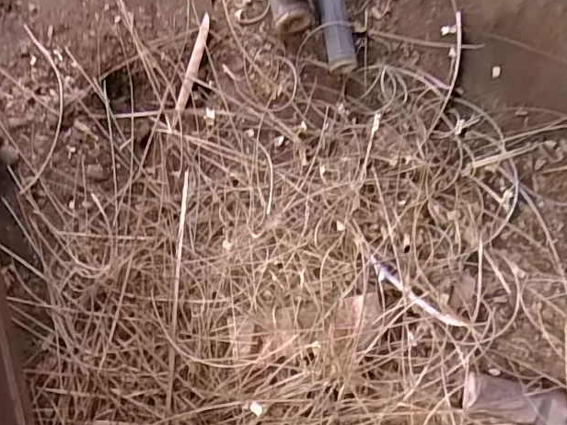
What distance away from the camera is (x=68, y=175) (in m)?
1.01

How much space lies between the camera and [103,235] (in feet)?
3.26

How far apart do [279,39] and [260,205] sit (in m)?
0.37

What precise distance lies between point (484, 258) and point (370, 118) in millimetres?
367

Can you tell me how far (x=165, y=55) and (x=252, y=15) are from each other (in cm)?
21.2

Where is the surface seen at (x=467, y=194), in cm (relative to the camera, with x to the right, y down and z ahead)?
(37.5, -3.7, 108.1)

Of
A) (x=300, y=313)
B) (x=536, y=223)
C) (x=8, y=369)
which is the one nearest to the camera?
(x=8, y=369)

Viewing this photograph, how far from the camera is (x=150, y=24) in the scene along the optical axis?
3.586 ft

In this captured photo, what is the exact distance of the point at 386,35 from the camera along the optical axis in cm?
113.4

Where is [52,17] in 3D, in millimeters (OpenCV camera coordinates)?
(-500, -422, 1078)

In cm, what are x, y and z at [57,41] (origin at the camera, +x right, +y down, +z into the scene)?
(-48.2, -36.5, 106.7)

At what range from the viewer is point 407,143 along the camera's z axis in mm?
1086

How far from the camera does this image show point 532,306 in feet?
3.39

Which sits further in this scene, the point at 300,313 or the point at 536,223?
the point at 536,223

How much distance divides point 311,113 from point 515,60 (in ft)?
1.48

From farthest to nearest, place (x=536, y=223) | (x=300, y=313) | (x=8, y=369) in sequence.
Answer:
(x=536, y=223), (x=300, y=313), (x=8, y=369)

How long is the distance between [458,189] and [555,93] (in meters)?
0.30

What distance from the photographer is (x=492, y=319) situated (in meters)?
1.03

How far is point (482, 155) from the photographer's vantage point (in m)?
1.10

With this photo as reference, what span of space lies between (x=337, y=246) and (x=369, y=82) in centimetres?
36.3

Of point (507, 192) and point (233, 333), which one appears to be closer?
point (233, 333)

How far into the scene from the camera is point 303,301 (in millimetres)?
988
